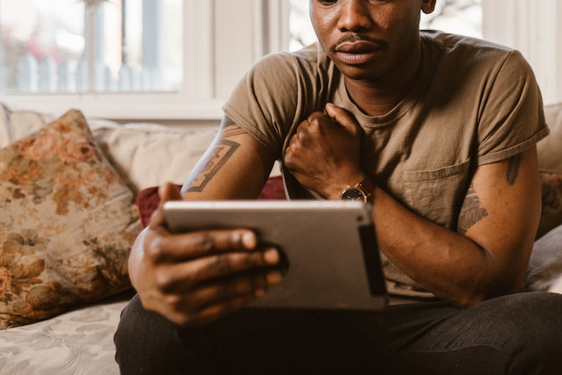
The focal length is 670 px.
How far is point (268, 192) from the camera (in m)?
1.645
